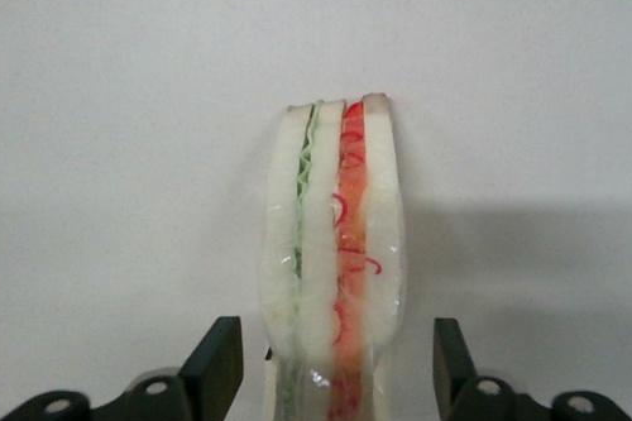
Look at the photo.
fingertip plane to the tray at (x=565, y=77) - 70 mm
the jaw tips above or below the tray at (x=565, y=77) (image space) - below
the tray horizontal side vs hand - right
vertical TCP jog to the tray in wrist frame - up by 88 mm
